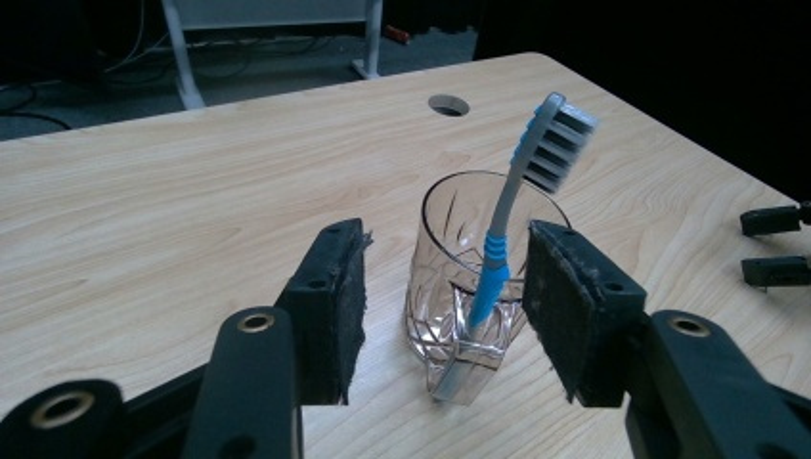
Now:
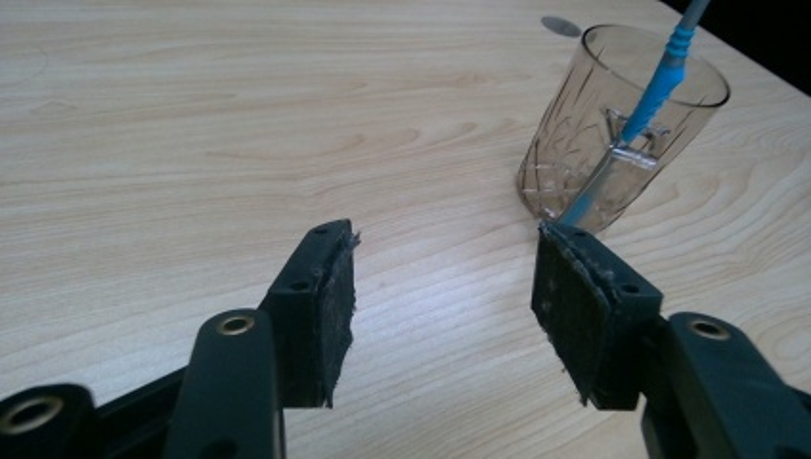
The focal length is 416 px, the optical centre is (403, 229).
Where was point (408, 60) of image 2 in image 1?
[287, 185]
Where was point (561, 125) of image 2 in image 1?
[423, 287]
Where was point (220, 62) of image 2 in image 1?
[72, 236]
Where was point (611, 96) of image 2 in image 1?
[456, 273]
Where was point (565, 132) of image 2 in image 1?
[428, 295]
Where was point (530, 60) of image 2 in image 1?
[418, 155]
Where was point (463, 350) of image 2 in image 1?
out of view
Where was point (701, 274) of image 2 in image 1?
hidden
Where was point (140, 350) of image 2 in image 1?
out of view
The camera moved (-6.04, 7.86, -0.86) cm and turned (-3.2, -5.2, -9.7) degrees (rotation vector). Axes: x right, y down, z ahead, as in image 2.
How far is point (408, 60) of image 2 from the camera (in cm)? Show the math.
Match in image 1: (287, 185)
Lens distortion: small
Without the rotation = (287, 185) rotated by (3.2, 5.2, 9.7) degrees = (337, 147)
Shift in y = 147 − 60 = 87 px
Pixels from centre = 147 − 229 = -82 px
Depth = (focal length × move down − pixels from centre × move ahead) / shift = (416 × 7.86 − (-82) × (-0.86)) / 87 = (3269.76 − 70.52) / 87 = 3199.24 / 87 = 36.8 cm
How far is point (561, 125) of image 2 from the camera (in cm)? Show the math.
Match in image 1: (423, 287)
Lens distortion: small
Without the rotation = (423, 287) rotated by (3.2, 5.2, 9.7) degrees = (453, 270)
Shift in y = 270 − 125 = 145 px
Pixels from centre = 270 − 229 = 41 px
Depth = (focal length × move down − pixels from centre × move ahead) / shift = (416 × 7.86 − 41 × (-0.86)) / 145 = (3269.76 − (-35.26)) / 145 = 3305.02 / 145 = 22.8 cm
